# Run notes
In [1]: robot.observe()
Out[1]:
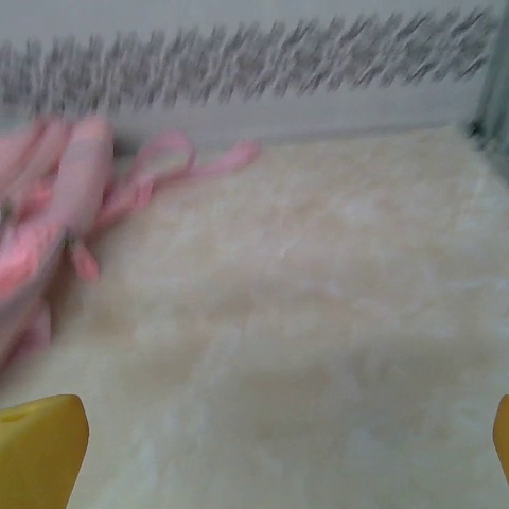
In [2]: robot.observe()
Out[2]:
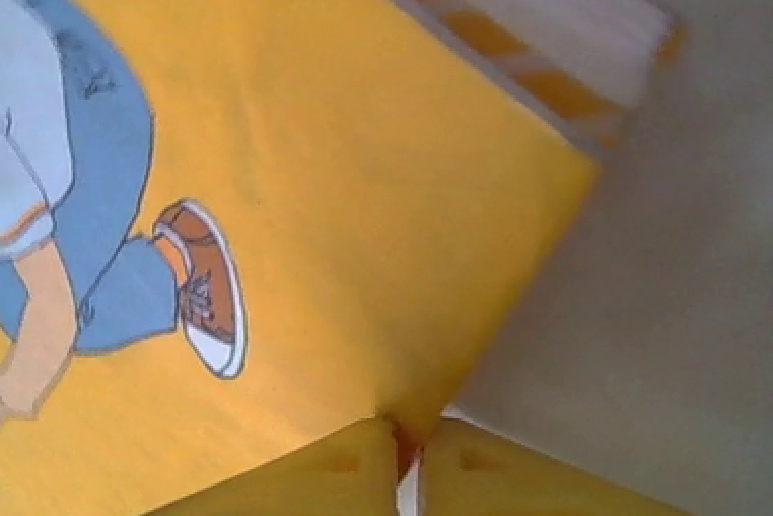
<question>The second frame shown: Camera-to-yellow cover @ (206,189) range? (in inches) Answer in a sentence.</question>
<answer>The yellow cover @ (206,189) sits 3.5 inches from the camera.</answer>
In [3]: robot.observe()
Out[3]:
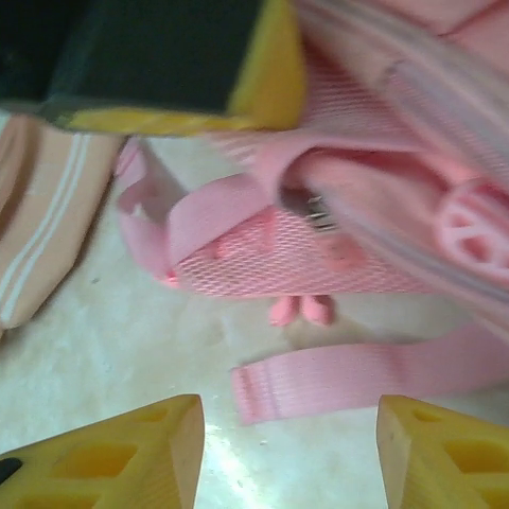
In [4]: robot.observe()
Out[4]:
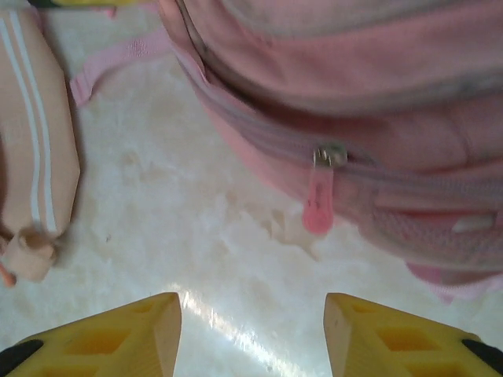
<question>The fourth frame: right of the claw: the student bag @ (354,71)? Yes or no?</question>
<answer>Yes</answer>
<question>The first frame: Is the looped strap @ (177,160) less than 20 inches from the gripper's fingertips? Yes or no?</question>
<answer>Yes</answer>
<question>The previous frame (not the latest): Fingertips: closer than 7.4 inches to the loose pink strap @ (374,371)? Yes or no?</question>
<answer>Yes</answer>
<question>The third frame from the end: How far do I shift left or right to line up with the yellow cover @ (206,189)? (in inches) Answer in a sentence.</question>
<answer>The sideways correction needed to align the end effector with the yellow cover @ (206,189) is 0.9 inches to the left.</answer>
